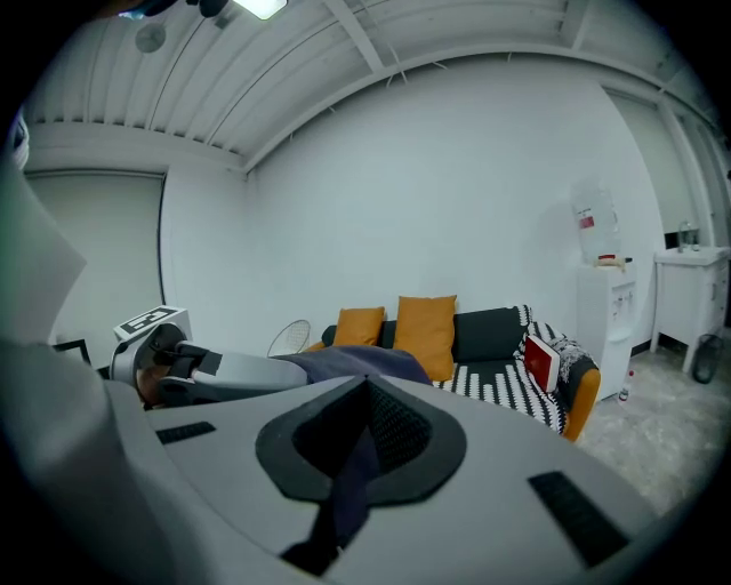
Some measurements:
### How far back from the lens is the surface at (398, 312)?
1.16 m.

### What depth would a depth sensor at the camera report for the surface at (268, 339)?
1.93 m.

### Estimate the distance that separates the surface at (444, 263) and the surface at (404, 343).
0.58 m.

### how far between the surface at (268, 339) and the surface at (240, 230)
1.40 m.

